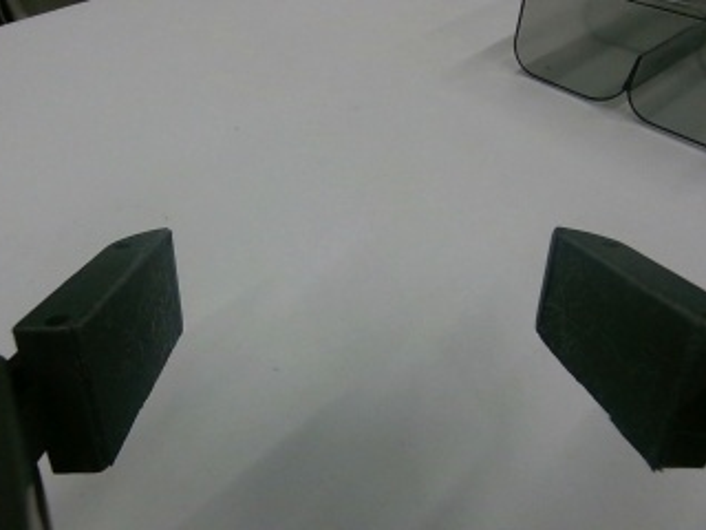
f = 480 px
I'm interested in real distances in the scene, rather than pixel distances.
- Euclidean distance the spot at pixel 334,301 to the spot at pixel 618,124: 15.9 centimeters.
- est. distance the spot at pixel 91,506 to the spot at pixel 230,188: 12.2 centimeters.
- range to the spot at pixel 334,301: 15.3 centimeters.
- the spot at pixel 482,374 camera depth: 13.6 centimeters.
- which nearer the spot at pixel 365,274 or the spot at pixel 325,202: The spot at pixel 365,274.
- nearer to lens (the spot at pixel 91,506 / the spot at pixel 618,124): The spot at pixel 91,506.
